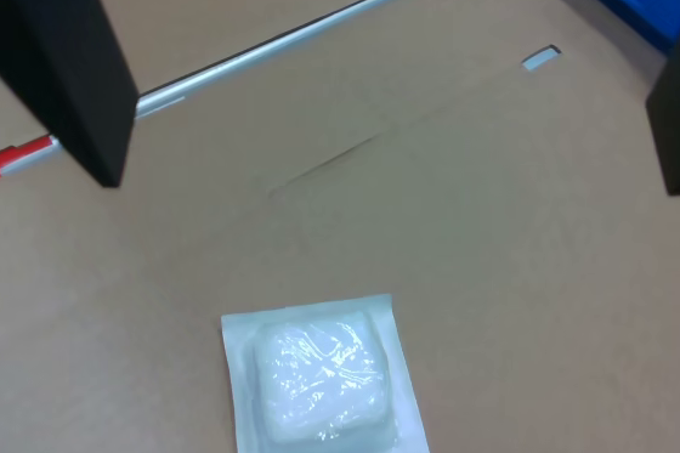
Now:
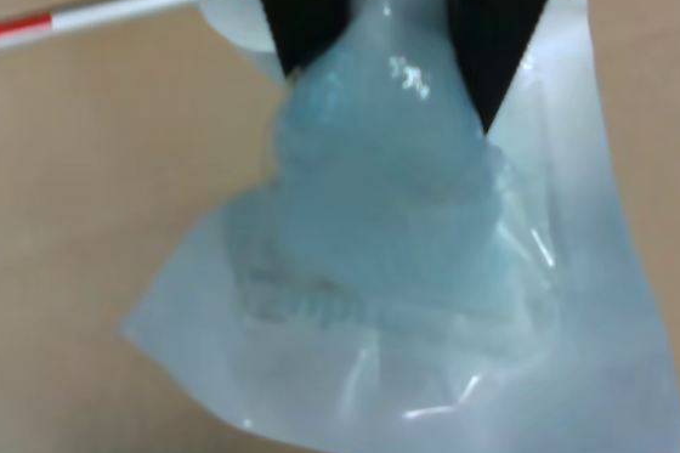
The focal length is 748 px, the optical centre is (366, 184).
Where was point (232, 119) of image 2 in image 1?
[185, 198]
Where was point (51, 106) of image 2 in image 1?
[67, 204]
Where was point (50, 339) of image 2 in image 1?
[101, 355]
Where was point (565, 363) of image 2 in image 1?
[393, 331]
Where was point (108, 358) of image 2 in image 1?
[137, 362]
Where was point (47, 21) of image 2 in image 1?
[49, 140]
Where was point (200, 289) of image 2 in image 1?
[185, 317]
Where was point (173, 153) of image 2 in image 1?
[151, 227]
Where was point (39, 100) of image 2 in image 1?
[58, 201]
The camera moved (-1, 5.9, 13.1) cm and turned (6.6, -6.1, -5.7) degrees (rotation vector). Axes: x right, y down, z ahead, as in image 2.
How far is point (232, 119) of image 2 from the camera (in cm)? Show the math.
Same point in image 1: (185, 198)
Lens distortion: small
Corrected for the turn = (185, 198) rotated by (-6.6, 6.1, 5.7) degrees = (262, 270)
Disparity in y = 270 − 119 = 151 px
Pixels from centre = 270 − 184 = 86 px
Depth = (focal length × move down − pixels from centre × move ahead) ÷ disparity = (748 × 5.9 − 86 × 13.1) ÷ 151 = (4413.2 − 1126.6) ÷ 151 = 3286.6 ÷ 151 = 21.8 cm
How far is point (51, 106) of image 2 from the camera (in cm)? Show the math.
Same point in image 1: (67, 204)
Lens distortion: small
Corrected for the turn = (67, 204) rotated by (-6.6, 6.1, 5.7) degrees = (149, 263)
Disparity in y = 263 − 106 = 157 px
Pixels from centre = 263 − 184 = 79 px
Depth = (focal length × move down − pixels from centre × move ahead) ÷ disparity = (748 × 5.9 − 79 × 13.1) ÷ 157 = (4413.2 − 1034.9) ÷ 157 = 3378.3 ÷ 157 = 21.5 cm
